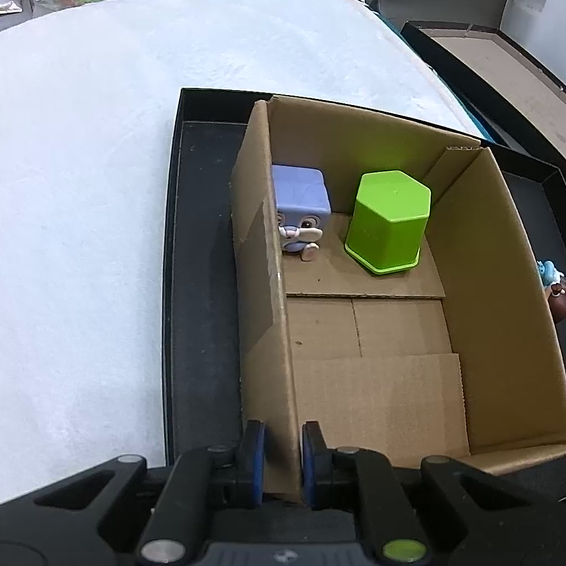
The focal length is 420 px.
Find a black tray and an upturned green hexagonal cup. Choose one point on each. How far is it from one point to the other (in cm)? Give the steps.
Black tray: at (200, 273), depth ~ 25.9 cm
Upturned green hexagonal cup: at (388, 219), depth ~ 23.5 cm
Offset across the image ~ 11.9 cm
Depth offset = 25.9 - 23.5 = 2.4 cm
Distance = sqrt(offset across the image**2 + depth offset**2) = sqrt(11.9**2 + 2.4**2) = 12.1 cm
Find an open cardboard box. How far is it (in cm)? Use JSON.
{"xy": [266, 318], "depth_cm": 16.6}
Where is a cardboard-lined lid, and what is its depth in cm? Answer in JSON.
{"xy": [509, 79], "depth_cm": 55.8}
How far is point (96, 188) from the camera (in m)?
0.260
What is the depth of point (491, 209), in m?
0.233
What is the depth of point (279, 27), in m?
0.374
